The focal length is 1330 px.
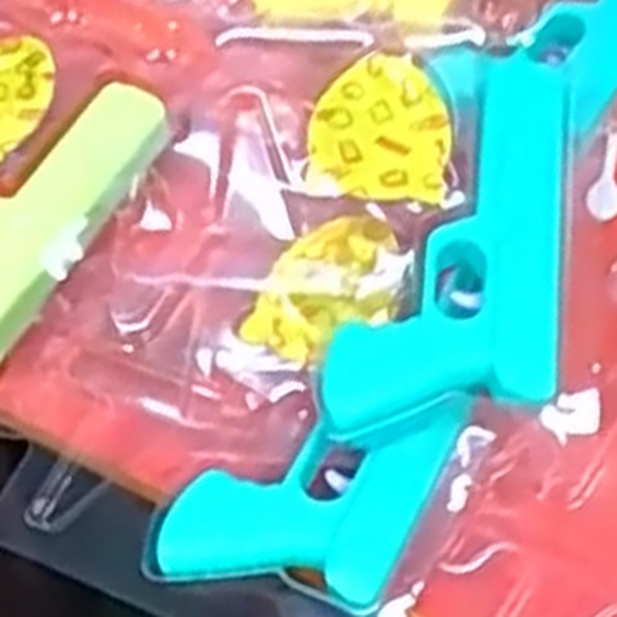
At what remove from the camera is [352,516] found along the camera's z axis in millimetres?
349

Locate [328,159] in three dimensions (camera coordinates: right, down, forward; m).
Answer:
(0.006, -0.042, 0.377)

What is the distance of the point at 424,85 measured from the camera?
0.386 metres

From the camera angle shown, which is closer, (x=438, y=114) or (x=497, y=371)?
(x=497, y=371)

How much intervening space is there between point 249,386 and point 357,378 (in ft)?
0.147

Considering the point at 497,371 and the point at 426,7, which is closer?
the point at 497,371

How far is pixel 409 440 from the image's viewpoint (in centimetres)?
35.4

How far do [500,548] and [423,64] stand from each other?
141 mm

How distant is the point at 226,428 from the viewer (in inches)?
15.07

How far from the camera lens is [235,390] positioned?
0.386 metres

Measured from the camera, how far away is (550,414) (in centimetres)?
36.6

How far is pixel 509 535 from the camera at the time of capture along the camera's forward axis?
354 millimetres

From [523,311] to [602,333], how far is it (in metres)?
0.037

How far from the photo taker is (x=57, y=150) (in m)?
0.421

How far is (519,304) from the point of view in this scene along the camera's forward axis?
355 millimetres

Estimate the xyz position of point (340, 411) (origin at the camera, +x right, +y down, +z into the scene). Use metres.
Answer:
(0.008, 0.027, 0.350)

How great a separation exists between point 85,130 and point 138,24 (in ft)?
0.164

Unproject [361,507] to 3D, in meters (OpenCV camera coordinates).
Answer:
(0.014, 0.053, 0.351)

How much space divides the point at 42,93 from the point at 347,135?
0.369 ft
